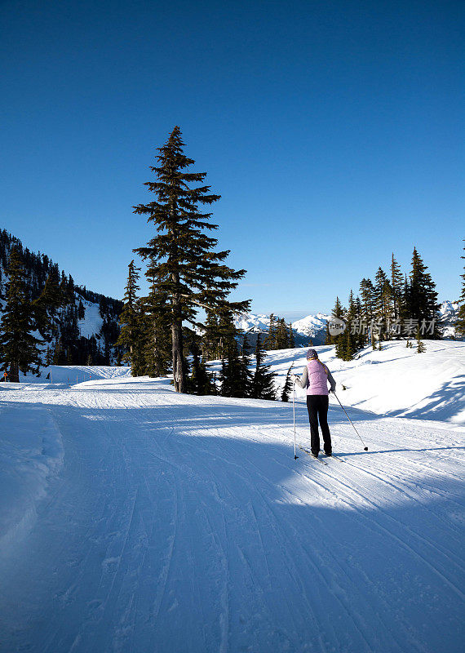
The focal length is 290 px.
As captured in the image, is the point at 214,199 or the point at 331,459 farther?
the point at 214,199

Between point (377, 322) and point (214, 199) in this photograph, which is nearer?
point (214, 199)

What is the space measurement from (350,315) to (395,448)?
2071 inches

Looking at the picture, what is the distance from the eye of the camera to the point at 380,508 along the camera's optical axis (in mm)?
3660

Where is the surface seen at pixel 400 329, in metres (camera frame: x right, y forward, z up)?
(28.35, 48.44, -0.48)

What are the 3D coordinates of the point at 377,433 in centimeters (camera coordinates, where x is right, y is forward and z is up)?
(383, 759, -284)

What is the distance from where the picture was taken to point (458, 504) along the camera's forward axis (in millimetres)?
3738

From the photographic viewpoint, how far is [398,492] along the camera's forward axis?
4066 mm

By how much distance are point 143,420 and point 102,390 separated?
9895 millimetres

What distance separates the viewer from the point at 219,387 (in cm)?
2567

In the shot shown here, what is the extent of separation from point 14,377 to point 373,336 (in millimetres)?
54153

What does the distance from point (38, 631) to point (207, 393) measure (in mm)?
20400

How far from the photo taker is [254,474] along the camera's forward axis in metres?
4.78

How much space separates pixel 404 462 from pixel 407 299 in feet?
164

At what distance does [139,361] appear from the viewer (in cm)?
3834

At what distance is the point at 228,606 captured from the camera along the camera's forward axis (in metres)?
2.26

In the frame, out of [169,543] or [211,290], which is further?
[211,290]

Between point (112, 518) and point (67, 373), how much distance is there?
4418cm

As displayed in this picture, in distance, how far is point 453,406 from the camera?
18641mm

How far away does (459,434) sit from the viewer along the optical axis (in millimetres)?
7414

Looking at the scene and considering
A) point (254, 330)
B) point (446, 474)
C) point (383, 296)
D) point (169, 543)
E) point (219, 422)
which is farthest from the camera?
point (383, 296)

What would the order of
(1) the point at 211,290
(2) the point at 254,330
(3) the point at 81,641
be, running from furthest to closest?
(2) the point at 254,330 → (1) the point at 211,290 → (3) the point at 81,641

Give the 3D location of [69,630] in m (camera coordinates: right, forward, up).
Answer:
(-1.17, 2.05, -2.18)
